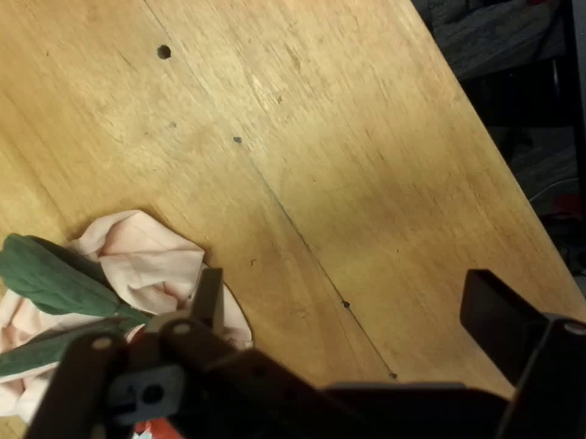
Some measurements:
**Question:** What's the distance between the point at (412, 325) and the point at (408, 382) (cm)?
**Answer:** roughly 4.8 cm

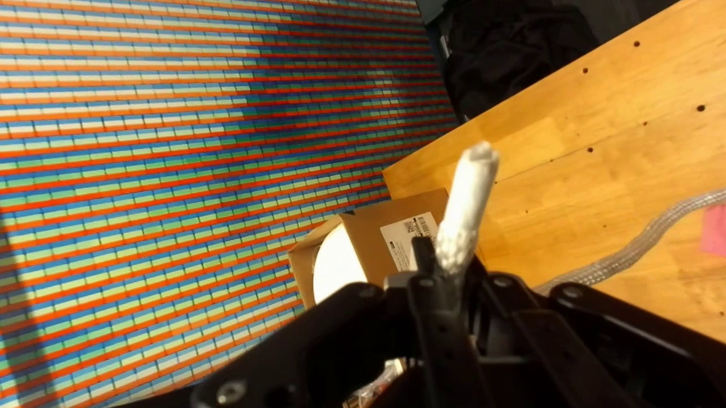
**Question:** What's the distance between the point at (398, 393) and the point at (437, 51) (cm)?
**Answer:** roughly 191.4 cm

